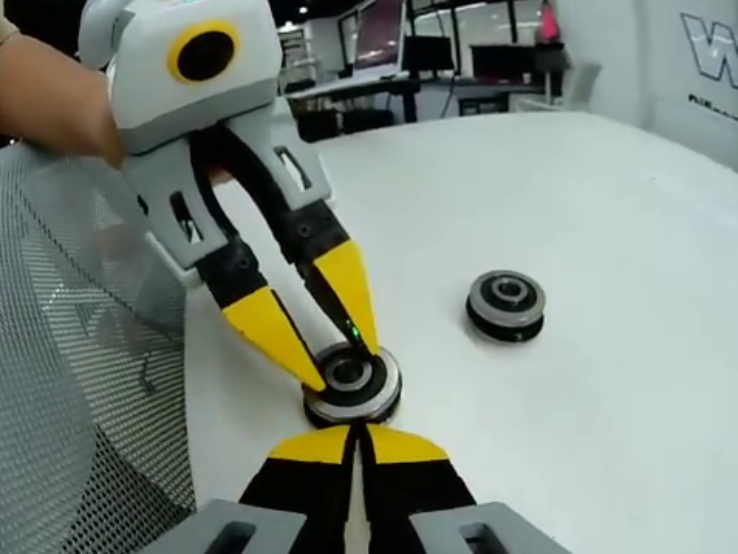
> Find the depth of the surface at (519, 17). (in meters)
About 2.187 m
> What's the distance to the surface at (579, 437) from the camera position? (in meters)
About 0.107 m
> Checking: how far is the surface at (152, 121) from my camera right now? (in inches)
About 3.2 in
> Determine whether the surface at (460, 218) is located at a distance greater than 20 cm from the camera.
Yes
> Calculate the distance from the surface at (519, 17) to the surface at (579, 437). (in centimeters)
About 359.4 cm
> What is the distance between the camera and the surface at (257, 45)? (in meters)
About 0.084 m
